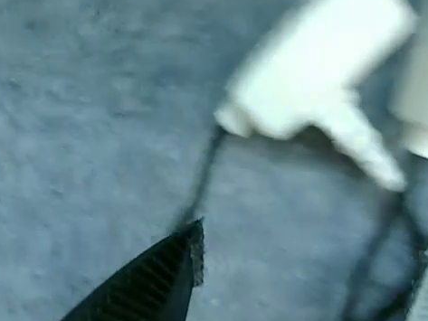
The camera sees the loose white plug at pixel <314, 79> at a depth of eleven centimetres.
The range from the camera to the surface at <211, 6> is thirteen centimetres.
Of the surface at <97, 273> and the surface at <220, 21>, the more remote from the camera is the surface at <97, 273>.
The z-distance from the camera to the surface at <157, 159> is fifteen centimetres.
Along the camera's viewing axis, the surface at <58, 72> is fourteen centimetres out.
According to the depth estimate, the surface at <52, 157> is fifteen centimetres from the camera.
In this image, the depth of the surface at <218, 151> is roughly fourteen centimetres.
